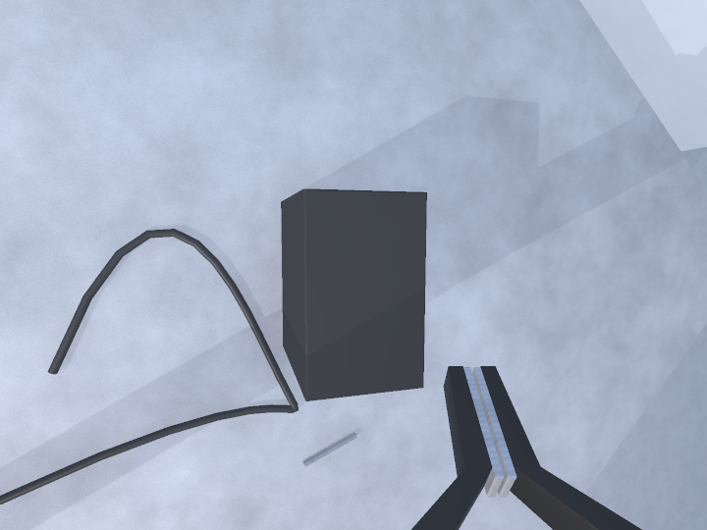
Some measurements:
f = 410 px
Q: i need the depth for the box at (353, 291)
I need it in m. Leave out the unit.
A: 0.194
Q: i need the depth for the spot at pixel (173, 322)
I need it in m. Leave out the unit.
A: 0.263
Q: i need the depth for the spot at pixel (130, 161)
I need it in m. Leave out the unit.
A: 0.249
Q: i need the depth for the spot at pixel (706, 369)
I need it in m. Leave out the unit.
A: 1.429
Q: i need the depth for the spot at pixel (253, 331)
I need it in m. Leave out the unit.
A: 0.274
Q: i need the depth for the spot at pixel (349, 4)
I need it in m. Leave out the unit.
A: 0.277
